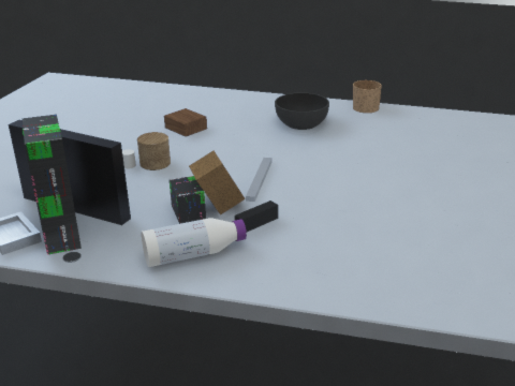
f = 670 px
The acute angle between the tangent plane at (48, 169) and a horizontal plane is 90°.
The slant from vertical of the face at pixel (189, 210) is 0°.
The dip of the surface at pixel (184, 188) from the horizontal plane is 0°.
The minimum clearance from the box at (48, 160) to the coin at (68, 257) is 7 mm.
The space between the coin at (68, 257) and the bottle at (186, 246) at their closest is 88 mm.
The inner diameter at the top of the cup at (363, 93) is 58 mm.
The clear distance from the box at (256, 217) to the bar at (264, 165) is 48 mm.
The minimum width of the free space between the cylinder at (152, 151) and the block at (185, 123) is 98 mm.
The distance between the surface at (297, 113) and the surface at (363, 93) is 182 mm.
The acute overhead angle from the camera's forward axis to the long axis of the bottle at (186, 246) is 72°.
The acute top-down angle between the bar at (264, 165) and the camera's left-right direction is 78°.
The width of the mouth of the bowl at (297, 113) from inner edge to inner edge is 105 mm.
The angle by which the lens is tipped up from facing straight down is 62°.
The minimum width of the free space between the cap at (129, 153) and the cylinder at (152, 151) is 7 mm.
